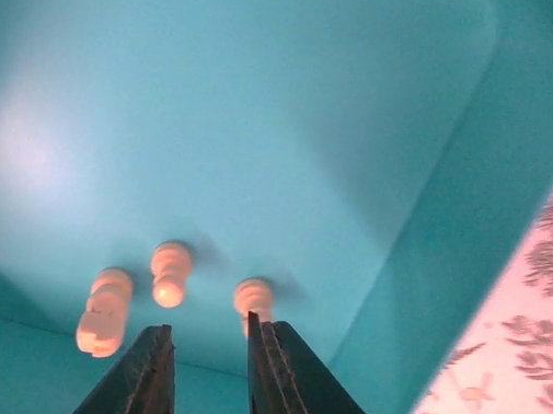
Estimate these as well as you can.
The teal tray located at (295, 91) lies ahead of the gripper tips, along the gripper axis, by 10 cm.
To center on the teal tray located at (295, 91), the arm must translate right.
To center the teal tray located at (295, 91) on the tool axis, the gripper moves 3 cm right and 3 cm up.
